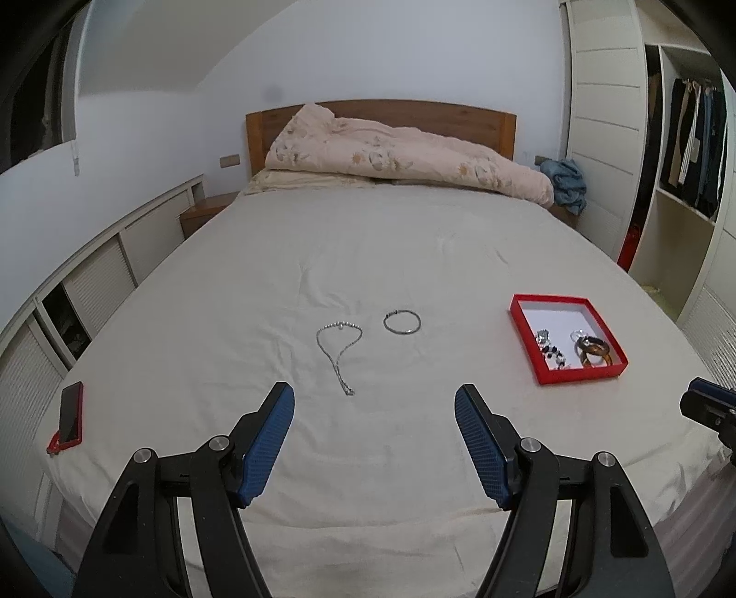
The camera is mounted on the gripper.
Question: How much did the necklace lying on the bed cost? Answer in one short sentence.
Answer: I can't tell the necklace's price from the photo.

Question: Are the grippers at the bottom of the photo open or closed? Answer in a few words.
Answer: They are open.

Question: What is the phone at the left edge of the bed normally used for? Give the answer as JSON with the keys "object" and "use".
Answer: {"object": "phone", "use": "making calls and sending messages"}

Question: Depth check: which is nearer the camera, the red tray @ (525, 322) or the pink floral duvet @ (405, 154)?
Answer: red tray

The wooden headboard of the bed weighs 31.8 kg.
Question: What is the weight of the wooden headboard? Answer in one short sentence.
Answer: The wooden headboard weighs 31.8 kg.

